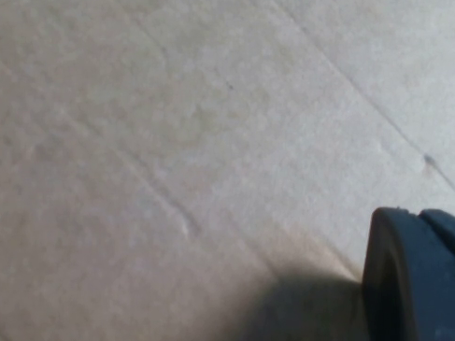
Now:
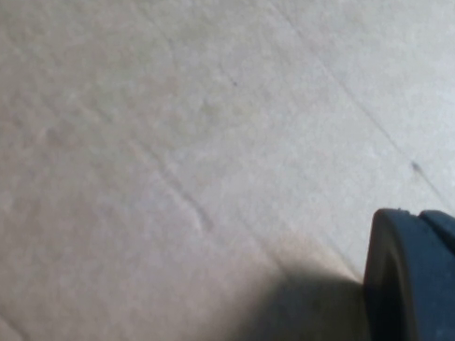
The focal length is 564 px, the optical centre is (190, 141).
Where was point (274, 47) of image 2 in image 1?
[274, 46]
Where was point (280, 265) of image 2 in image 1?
[271, 267]
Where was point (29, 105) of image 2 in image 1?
[19, 122]
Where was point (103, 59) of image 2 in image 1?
[93, 72]
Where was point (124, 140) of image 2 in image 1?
[112, 151]
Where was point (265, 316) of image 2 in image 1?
[253, 319]
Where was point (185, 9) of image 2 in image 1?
[180, 16]
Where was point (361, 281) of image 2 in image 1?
[359, 280]
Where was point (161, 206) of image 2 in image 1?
[147, 213]
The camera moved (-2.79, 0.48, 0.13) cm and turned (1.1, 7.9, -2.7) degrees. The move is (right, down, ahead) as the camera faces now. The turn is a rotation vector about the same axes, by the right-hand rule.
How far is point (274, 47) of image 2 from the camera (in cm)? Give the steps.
Same point in image 1: (274, 46)
Lens distortion: small
Corrected for the turn = (274, 46) rotated by (-1.1, -7.9, 2.7) degrees = (200, 60)
Parallax in x = 200 - 274 = -74 px
Pixels from centre = 200 - 190 = 10 px
Depth = (focal length * move right - pixels from centre * move ahead) / parallax = (564 * (-2.79) - 10 * 0.13) / (-74) = (-1573.56 - 1.3) / (-74) = -1574.86 / (-74) = 21.3 cm
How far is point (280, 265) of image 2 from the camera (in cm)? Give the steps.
Same point in image 1: (271, 267)
Lens distortion: small
Corrected for the turn = (271, 267) rotated by (-1.1, -7.9, 2.7) degrees = (187, 279)
Parallax in x = 187 - 280 = -93 px
Pixels from centre = 187 - 190 = -3 px
Depth = (focal length * move right - pixels from centre * move ahead) / parallax = (564 * (-2.79) - (-3) * 0.13) / (-93) = (-1573.56 - (-0.39)) / (-93) = -1573.17 / (-93) = 16.9 cm
